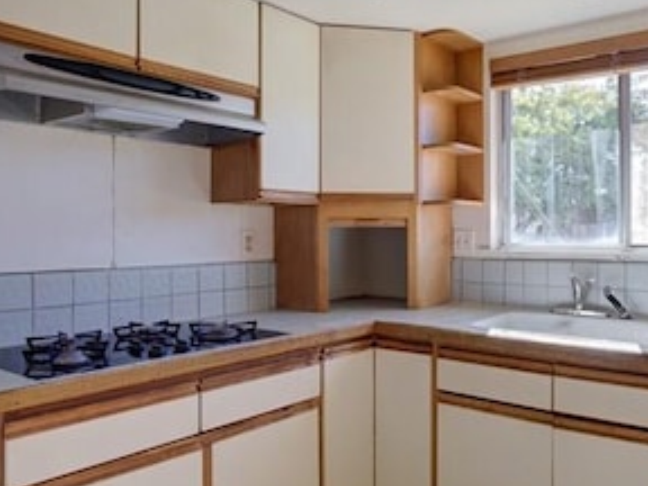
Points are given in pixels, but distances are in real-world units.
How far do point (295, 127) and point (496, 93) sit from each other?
3.34ft

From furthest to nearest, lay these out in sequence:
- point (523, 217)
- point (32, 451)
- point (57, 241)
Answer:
point (523, 217) → point (57, 241) → point (32, 451)

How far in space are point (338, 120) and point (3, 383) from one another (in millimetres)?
1564

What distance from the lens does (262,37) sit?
2356 millimetres

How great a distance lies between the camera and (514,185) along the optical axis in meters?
2.72

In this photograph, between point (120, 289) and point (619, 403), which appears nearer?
point (619, 403)

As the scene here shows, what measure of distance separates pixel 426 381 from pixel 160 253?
116 cm

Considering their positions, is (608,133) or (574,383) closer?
(574,383)

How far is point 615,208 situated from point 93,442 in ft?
6.80

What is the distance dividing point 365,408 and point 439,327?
0.46 metres

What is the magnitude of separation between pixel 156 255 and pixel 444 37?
157cm

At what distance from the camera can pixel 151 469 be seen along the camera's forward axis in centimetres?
172

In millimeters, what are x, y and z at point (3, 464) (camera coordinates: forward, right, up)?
(1497, -674, -491)

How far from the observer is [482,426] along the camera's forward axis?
1.96 m

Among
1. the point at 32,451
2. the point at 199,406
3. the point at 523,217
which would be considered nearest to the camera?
the point at 32,451

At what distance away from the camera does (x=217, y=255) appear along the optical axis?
2685 millimetres

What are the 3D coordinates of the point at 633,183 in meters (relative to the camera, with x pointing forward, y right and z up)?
(2.27, 1.35, 0.26)

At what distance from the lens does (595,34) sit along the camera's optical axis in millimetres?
2300

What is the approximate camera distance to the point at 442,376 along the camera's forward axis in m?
2.09

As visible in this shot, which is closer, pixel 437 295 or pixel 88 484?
pixel 88 484

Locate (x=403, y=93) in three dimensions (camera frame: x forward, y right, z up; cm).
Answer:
(257, 38, 67)

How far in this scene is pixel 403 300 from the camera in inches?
115

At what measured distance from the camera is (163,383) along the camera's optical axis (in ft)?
5.74
